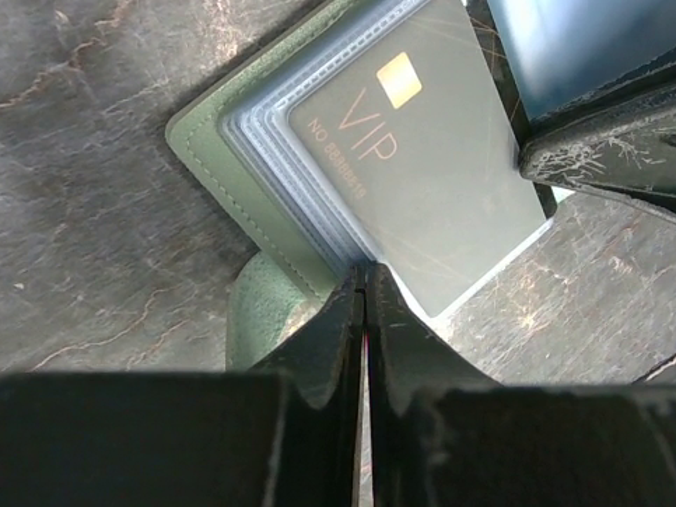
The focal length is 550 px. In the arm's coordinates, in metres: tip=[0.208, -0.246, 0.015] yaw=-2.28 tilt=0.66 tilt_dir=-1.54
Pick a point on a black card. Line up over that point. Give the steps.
Black card: at (409, 133)
Spot straight below the gripper: (348, 266)
Error right in the image ≈ 0.010 m
Error up in the image ≈ 0.041 m
Image right, in the arm's axes = (cos(yaw), sin(yaw)) = (cos(-2.28), sin(-2.28)) = (-0.651, -0.759)
Image up, in the arm's axes = (-sin(yaw), cos(yaw)) = (0.759, -0.651)
Move = error right × image right + error up × image up = 0.010 × (-0.651, -0.759) + 0.041 × (0.759, -0.651) = (0.025, -0.034) m
New position = tip + move = (0.208, -0.246) + (0.025, -0.034) = (0.233, -0.280) m
Distance to move = √(0.025² + (-0.034)²) = 0.042 m
Lined up to begin with (within 0.02 m)? 0.042 ≥ 0.02, so no
